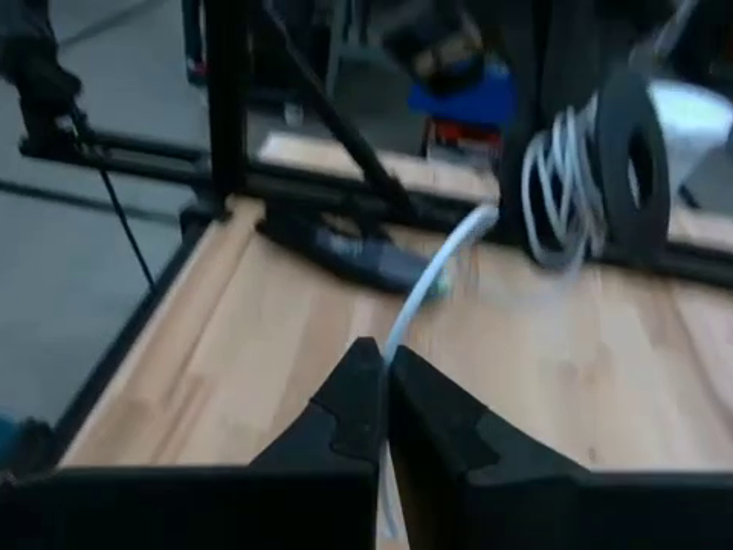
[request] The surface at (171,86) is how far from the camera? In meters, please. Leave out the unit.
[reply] 2.600
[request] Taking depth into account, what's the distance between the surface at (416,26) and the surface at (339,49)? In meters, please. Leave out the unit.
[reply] 2.259
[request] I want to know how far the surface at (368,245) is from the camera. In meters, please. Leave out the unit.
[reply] 0.537
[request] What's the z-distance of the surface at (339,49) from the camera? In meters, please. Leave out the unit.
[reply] 2.314
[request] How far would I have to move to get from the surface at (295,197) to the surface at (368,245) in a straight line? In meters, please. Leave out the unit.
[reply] 0.129
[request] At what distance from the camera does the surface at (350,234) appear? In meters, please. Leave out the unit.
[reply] 0.567
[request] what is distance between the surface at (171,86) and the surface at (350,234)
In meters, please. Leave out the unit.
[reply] 2.477
